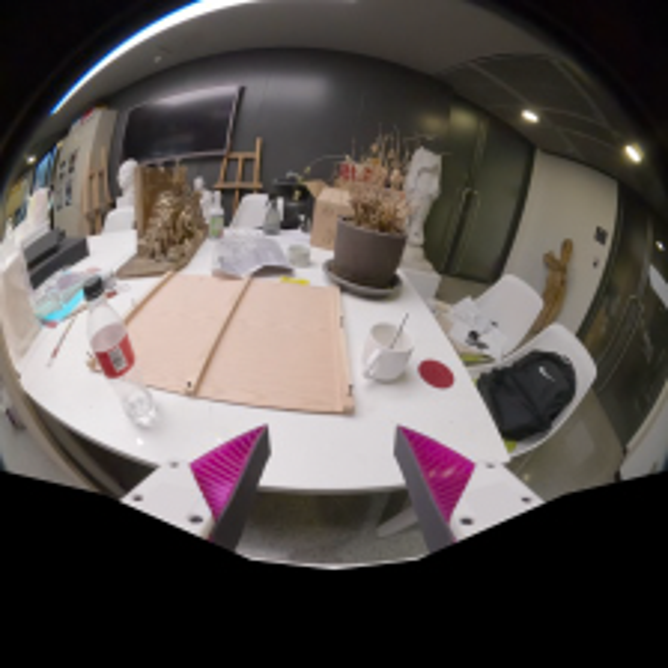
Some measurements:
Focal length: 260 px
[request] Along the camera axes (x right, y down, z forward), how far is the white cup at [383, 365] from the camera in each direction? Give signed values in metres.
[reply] 0.086, 0.060, 0.467
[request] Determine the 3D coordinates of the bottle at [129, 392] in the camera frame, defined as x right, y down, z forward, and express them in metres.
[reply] -0.285, 0.083, 0.267
